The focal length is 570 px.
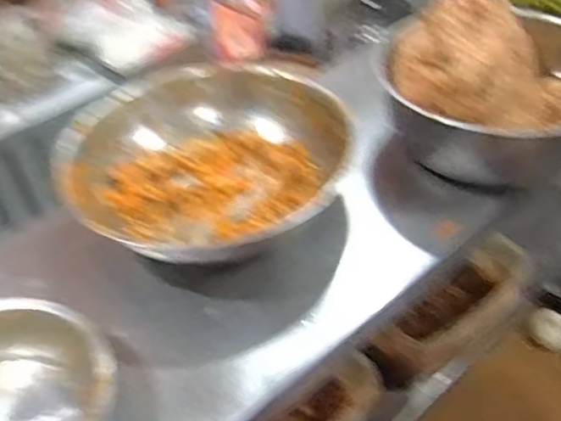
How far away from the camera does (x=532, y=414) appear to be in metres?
0.789

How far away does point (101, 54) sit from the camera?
1.810m

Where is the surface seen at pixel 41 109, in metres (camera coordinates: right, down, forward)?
(-0.702, -0.294, 1.659)

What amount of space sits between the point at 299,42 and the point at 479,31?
2.271 m

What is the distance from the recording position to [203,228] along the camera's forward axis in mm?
505

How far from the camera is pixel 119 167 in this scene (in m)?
0.545

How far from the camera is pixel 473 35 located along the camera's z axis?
0.498 m

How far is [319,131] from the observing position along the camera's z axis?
22.07 inches

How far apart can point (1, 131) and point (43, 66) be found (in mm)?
298

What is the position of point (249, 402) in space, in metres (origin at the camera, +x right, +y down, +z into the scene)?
(-0.021, 0.129, 0.381)

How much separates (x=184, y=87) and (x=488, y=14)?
29.2 cm

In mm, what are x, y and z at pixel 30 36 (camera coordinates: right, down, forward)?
(-795, -553, 1798)

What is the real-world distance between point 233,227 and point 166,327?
0.106m

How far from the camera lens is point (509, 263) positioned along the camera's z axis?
2.212 ft

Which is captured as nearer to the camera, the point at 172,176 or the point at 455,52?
the point at 455,52

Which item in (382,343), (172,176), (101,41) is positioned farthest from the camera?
(101,41)

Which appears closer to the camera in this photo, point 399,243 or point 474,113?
point 474,113

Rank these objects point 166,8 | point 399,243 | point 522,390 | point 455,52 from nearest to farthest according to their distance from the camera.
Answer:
point 455,52, point 399,243, point 522,390, point 166,8

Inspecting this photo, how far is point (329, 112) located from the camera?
555 mm

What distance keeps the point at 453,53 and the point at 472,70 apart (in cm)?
3.2

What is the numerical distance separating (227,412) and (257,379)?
0.030 m

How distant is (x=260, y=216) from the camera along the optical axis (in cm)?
50.1

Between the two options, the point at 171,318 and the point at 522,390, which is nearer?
the point at 171,318
